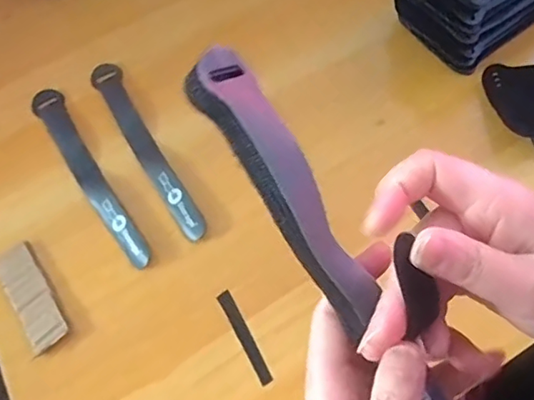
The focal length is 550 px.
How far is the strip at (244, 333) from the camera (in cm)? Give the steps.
Endpoints: (222, 292), (269, 384)
Physical span: about 7.3 cm
Span in the image = sqrt((269 - 222)^2 + (384 - 292)^2) = 103 px
Depth = focal length * physical span / span in the image = 550 * 7.3 / 103 = 39.0 cm
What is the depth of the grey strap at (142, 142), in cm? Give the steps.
Endpoints: (100, 65), (203, 239)
Physical span: about 17.1 cm
Span in the image = sqrt((203 - 100)^2 + (239 - 65)^2) = 202 px
Depth = focal length * physical span / span in the image = 550 * 17.1 / 202 = 46.6 cm
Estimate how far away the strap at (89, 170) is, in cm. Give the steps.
Endpoints: (40, 91), (147, 265)
Physical span: about 16.9 cm
Span in the image = sqrt((147 - 40)^2 + (265 - 91)^2) = 204 px
Depth = focal length * physical span / span in the image = 550 * 16.9 / 204 = 45.6 cm
